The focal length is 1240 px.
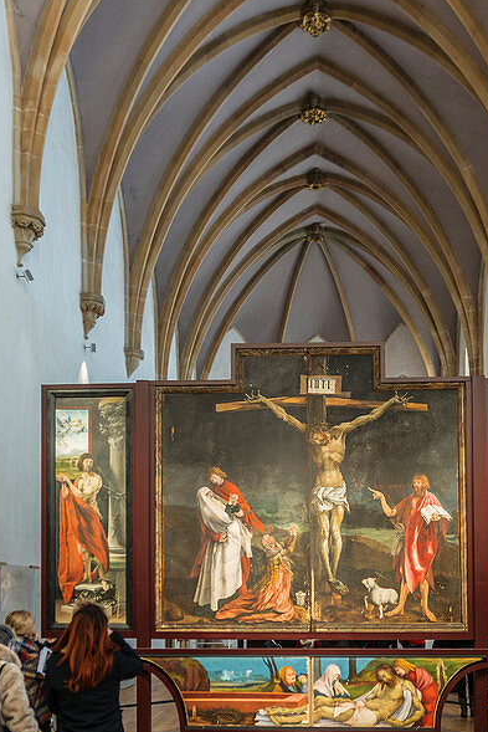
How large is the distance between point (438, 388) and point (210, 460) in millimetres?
2190

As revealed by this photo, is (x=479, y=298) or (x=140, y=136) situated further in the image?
(x=479, y=298)

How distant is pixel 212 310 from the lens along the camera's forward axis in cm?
3206

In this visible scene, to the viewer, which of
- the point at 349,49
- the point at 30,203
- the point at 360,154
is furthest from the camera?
the point at 360,154

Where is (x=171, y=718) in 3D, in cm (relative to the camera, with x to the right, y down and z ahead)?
(-82, 404, 1430)

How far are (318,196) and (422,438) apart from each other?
68.5 ft

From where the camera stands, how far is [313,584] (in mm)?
11203

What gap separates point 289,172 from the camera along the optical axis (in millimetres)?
29419

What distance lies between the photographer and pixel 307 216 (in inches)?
1277

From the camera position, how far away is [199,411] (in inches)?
452

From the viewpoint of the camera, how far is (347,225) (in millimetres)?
32455

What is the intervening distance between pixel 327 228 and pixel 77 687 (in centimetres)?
2783

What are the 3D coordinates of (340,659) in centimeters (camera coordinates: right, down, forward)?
(85, 256, 1082)

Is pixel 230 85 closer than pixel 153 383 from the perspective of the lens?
No

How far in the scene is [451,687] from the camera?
1069 cm

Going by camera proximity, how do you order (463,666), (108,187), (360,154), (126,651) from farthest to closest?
1. (360,154)
2. (108,187)
3. (463,666)
4. (126,651)

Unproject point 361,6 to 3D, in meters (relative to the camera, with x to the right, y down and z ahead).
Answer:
(2.05, -6.23, 21.54)

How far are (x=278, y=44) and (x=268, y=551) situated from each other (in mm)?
13812

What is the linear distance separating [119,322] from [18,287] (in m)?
7.81

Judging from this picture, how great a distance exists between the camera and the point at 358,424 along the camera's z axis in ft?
37.2

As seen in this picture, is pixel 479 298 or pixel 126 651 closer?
pixel 126 651

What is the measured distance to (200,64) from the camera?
837 inches

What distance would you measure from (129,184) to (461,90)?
645cm
